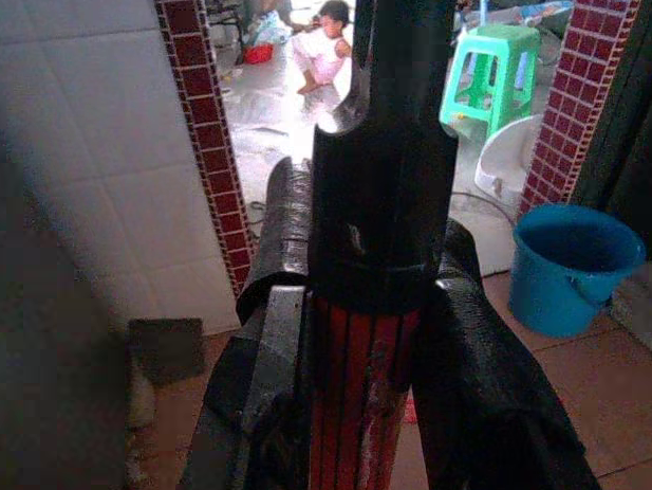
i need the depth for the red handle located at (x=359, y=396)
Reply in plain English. Somewhere near 0.081m.
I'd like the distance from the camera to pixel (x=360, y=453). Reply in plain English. That's 0.093m.
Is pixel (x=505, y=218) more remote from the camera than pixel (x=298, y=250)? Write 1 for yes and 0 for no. 1
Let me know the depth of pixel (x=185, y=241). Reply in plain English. Its depth is about 0.923m.
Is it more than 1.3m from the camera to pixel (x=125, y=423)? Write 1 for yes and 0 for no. 0
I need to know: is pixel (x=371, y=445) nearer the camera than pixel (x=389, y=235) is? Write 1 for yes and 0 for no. 0
